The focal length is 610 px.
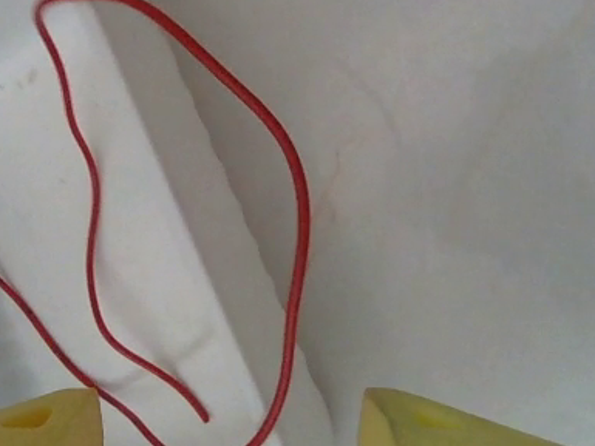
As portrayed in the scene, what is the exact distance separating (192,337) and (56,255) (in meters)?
0.074

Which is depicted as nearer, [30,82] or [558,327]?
[558,327]

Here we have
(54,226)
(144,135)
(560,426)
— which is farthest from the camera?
(54,226)

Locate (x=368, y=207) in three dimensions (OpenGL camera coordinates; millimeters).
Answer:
(24, 6, -218)

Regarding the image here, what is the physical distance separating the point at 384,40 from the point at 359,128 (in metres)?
0.030

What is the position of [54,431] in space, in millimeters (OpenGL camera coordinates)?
(-30, -26, -73)

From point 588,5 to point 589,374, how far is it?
11.4cm

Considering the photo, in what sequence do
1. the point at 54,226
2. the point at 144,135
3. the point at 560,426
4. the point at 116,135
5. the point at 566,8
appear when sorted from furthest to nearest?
the point at 54,226
the point at 116,135
the point at 560,426
the point at 566,8
the point at 144,135

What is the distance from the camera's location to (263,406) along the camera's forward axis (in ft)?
0.567

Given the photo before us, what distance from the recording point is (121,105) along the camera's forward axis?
0.548ft

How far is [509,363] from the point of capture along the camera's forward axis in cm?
21.5

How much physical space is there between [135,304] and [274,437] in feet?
0.350

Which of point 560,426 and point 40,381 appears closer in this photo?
point 560,426

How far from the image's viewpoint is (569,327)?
0.206 meters

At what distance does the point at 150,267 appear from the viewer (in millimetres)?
250

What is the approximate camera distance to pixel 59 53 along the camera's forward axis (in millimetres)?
241

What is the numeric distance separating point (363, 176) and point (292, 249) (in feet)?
0.125

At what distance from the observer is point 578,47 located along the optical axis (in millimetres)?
189

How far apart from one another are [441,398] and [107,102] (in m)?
0.170

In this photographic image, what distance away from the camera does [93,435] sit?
0.286ft

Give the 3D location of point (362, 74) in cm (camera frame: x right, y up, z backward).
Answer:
(2.2, 5.1, -21.0)

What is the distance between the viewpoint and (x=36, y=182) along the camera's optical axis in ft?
0.852

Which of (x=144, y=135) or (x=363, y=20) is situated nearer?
(x=144, y=135)
